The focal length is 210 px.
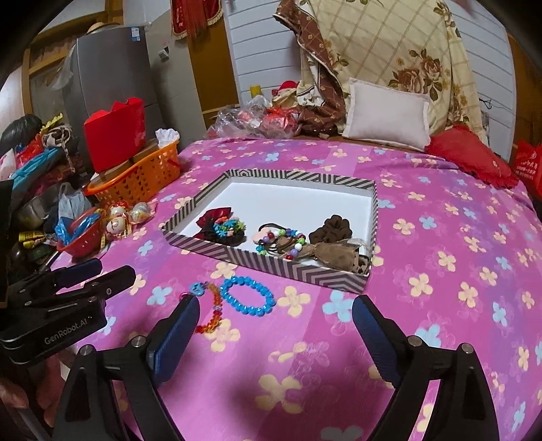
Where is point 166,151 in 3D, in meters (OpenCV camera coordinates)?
(-0.310, -0.263, 0.514)

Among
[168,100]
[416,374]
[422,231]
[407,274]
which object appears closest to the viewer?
[416,374]

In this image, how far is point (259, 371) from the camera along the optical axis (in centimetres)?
17.7

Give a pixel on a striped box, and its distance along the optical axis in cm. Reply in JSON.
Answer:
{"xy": [271, 261], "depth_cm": 24.6}

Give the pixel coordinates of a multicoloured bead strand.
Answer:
[212,312]

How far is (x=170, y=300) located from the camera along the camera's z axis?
25.5 centimetres

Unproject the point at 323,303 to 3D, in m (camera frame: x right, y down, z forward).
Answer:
(0.057, 0.071, 0.226)

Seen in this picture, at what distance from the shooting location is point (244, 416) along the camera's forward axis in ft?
0.466

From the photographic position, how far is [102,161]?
1.277 ft

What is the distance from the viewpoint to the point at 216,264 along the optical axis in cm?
29.7

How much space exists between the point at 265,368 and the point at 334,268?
139 mm

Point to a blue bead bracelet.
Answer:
(247, 295)

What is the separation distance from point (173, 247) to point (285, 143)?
22.13 inches

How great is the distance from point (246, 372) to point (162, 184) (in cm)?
57.6

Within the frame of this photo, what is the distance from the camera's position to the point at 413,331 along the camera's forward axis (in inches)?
6.92

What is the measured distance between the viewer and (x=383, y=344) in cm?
7.4

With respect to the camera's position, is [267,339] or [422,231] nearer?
[267,339]

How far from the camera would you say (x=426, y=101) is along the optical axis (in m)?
0.639

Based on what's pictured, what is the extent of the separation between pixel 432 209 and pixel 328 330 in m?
0.328

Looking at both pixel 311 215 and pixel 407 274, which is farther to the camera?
pixel 311 215

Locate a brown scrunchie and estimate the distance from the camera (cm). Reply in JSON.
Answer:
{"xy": [332, 229], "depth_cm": 28.6}

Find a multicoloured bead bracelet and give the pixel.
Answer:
(281, 241)
